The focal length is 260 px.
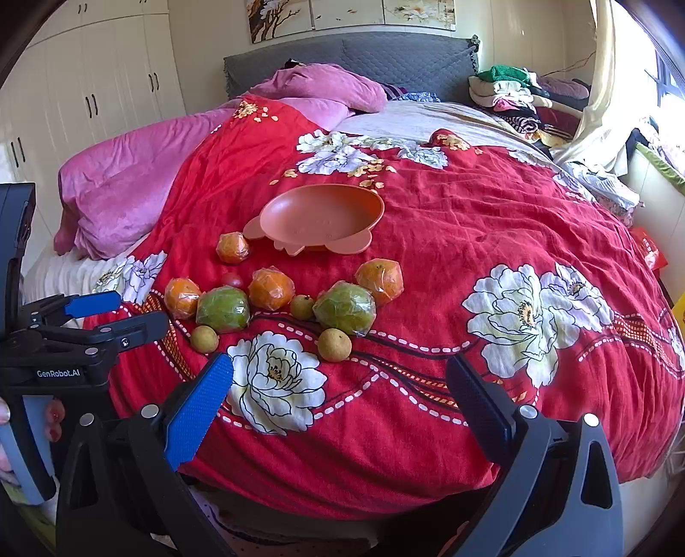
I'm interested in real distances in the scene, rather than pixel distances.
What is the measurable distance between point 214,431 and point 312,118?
0.750 meters

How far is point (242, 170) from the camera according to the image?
1.574 feet

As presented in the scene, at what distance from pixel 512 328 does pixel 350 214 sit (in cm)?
23.4

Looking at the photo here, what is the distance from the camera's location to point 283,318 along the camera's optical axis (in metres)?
0.235

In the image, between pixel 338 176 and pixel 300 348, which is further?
pixel 338 176

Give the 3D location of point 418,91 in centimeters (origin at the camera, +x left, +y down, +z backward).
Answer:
(-60.9, -146.6, -155.8)

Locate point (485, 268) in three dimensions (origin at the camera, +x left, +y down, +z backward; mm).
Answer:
(-142, -14, -227)

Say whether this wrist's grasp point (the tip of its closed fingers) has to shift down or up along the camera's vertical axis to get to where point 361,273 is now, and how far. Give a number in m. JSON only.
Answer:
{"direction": "up", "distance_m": 0.045}

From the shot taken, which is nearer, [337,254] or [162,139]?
[337,254]

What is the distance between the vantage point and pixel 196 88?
1830 millimetres

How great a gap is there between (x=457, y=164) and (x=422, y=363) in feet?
1.413

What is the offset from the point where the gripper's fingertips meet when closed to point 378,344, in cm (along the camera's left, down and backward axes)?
(-2.9, 1.2, -7.3)

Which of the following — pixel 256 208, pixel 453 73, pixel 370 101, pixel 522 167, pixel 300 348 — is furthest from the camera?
pixel 453 73

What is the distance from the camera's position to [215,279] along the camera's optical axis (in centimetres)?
27.4

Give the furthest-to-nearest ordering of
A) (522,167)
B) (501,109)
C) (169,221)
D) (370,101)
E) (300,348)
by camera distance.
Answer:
(501,109) → (370,101) → (522,167) → (169,221) → (300,348)

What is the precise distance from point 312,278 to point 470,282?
154mm

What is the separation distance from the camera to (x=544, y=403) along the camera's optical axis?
147mm

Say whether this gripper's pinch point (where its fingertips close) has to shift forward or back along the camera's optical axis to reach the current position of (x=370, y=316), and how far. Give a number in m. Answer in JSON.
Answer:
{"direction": "forward", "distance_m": 0.073}

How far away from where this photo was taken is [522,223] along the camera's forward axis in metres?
0.282

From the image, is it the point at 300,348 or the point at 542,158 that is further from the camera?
the point at 542,158

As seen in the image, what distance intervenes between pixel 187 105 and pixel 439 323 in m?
3.129

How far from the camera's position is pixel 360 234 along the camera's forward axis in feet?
0.866

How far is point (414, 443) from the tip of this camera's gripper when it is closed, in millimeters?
89

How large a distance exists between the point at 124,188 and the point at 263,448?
511 millimetres

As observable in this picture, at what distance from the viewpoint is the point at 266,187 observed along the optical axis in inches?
16.45

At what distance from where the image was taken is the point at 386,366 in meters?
0.185

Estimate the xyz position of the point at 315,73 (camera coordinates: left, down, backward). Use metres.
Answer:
(0.097, -0.836, -0.803)
